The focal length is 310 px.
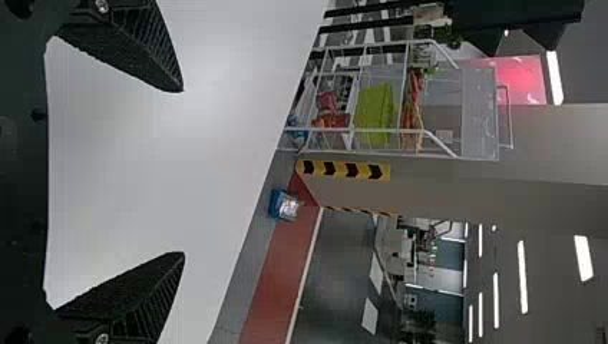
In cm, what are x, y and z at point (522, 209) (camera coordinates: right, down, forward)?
(161.8, 29.7, 233.4)

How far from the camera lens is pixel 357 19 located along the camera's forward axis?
4193 millimetres

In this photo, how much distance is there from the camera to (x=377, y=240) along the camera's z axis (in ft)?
22.372

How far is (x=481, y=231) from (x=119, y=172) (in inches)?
414.30

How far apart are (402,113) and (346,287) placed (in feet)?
11.768

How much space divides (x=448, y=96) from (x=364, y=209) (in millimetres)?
1272

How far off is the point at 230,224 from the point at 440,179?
204.5 centimetres

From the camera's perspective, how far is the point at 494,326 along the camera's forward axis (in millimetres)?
7179

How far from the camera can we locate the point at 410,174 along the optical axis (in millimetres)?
2337

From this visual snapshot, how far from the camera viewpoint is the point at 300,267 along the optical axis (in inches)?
121.24

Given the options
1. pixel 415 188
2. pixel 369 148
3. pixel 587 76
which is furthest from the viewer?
pixel 587 76

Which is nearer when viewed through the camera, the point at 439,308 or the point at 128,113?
the point at 128,113

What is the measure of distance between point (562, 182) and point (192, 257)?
233.5cm

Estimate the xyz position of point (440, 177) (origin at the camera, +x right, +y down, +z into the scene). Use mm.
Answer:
(957, 46, 2248)

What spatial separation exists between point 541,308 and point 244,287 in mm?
4730

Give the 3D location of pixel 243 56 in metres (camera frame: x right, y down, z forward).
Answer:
(-0.117, -0.204, 0.554)

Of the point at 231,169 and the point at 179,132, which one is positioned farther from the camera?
the point at 231,169

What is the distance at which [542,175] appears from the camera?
6.602ft

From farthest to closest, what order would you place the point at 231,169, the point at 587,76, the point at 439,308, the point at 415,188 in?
the point at 439,308
the point at 587,76
the point at 415,188
the point at 231,169

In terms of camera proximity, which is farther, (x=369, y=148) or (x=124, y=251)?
(x=369, y=148)

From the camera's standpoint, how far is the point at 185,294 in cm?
45.9

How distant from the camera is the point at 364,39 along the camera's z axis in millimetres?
4723

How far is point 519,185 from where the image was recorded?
2.094 meters
